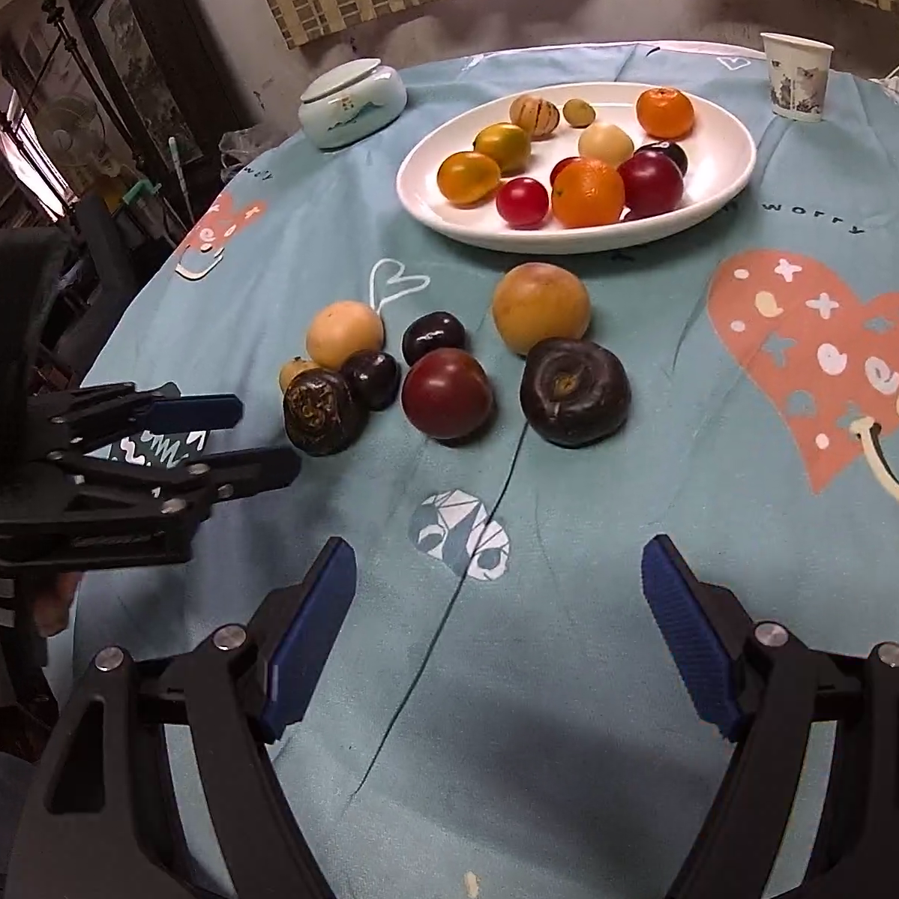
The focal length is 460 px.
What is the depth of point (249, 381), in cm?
26.7
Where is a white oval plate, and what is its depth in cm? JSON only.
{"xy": [426, 211], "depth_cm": 26.7}
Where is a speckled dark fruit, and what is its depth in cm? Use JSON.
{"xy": [319, 414], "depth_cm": 20.8}
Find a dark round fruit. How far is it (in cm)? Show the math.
Position in the image: (573, 393)
Edge pixels: (519, 388), (630, 400)
Span in pixels = sqrt((630 - 519)^2 + (400 - 388)^2) = 112 px
Real span ≈ 4.6 cm
Distance from the camera = focal length * real span / span in pixels = 460 * 4.6 / 112 = 18.9 cm
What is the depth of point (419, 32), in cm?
87.1
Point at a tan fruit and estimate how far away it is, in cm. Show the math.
Position in the image: (540, 309)
Edge pixels: (493, 319), (587, 290)
Span in pixels = sqrt((587 - 493)^2 + (319 - 290)^2) = 98 px
Real span ≈ 4.4 cm
Distance from the camera = focal length * real span / span in pixels = 460 * 4.4 / 98 = 20.7 cm
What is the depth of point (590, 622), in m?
0.155
